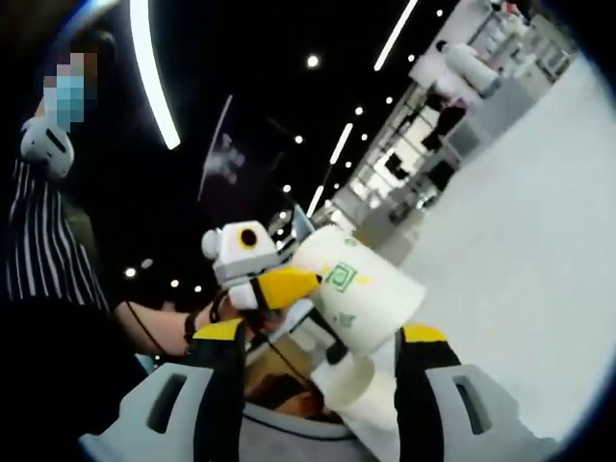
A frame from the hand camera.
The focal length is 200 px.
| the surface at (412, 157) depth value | 482.2 cm |
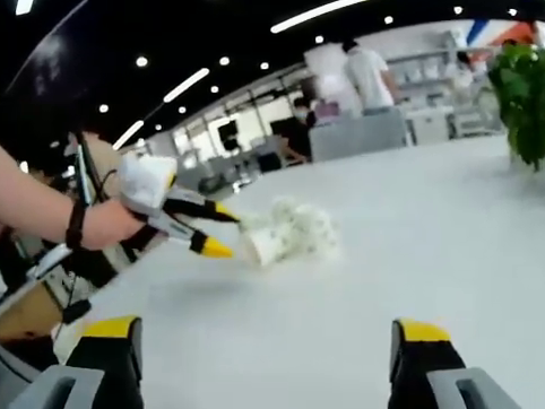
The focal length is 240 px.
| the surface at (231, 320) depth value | 29.0 cm |
